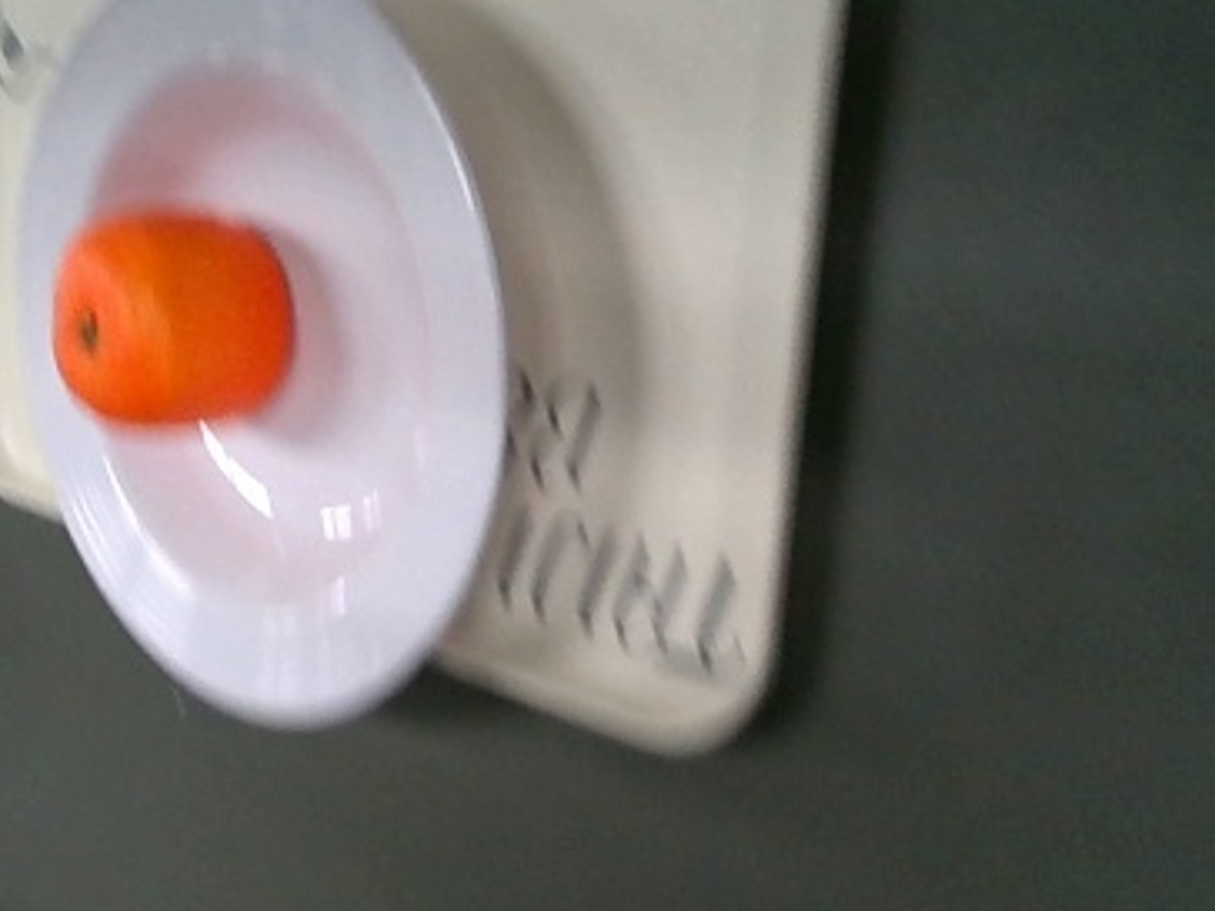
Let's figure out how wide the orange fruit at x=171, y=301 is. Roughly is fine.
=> approximately 7 cm
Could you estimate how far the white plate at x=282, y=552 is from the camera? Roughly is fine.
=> approximately 41 cm
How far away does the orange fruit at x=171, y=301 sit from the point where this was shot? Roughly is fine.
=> approximately 36 cm
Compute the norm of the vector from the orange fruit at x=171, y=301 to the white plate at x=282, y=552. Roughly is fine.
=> approximately 9 cm
